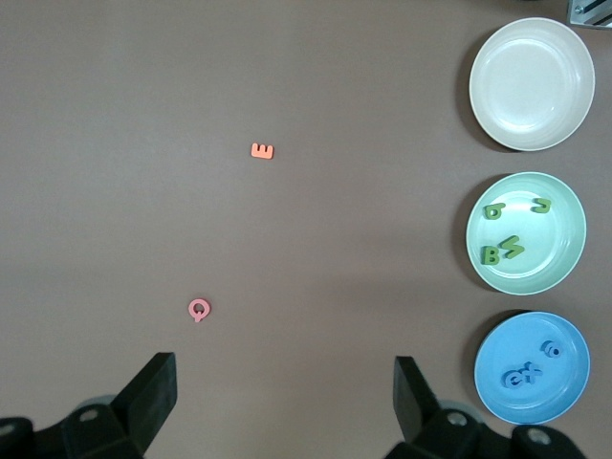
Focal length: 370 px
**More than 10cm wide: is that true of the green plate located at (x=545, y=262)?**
yes

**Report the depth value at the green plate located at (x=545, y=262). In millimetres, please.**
It's roughly 612mm from the lens.

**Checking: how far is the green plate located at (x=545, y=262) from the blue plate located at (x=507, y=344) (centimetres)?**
Around 15.2cm.

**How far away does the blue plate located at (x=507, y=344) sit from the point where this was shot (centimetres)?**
About 62.3cm.

